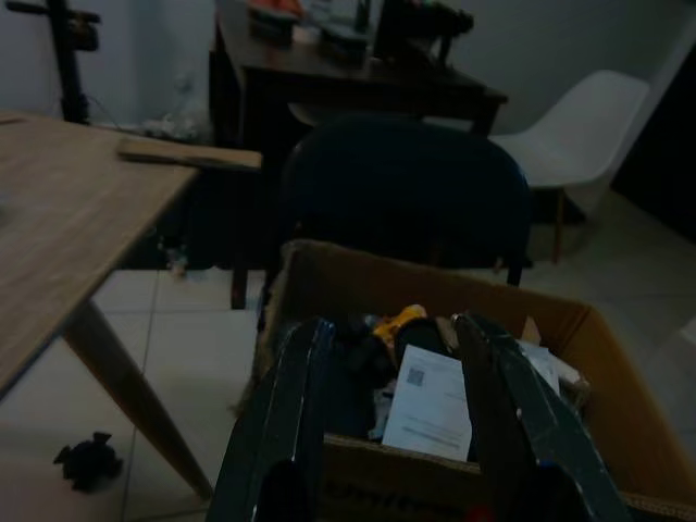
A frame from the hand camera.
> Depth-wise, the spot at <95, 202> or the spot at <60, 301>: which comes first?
The spot at <60, 301>
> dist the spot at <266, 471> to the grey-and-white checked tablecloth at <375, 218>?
I can't tell, because I don't see any grey-and-white checked tablecloth.
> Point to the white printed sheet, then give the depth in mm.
<432, 405>, 504 mm
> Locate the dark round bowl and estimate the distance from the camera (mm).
There isn't a dark round bowl in this view.
